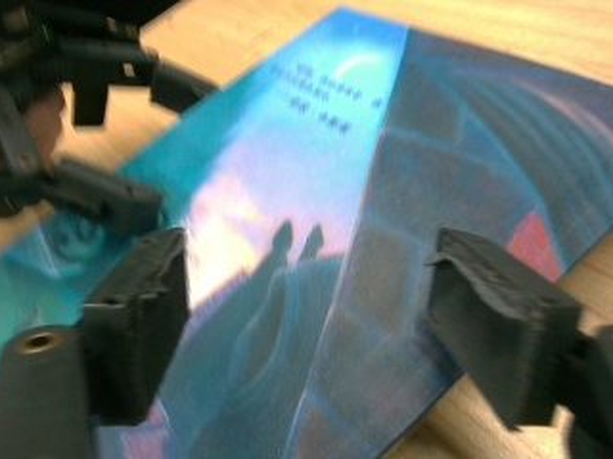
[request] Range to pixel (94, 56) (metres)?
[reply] Pixel (94, 56) sits about 0.19 metres away.
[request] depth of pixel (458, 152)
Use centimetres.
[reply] Estimated at 14 centimetres.
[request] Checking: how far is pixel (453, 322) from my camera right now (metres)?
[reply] Maybe 0.08 metres.
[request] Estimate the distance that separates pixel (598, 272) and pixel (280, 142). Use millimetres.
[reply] That's roughly 120 millimetres.
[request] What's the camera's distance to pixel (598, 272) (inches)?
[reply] About 6 inches from the camera.
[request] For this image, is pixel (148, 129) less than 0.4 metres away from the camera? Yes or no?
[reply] Yes.
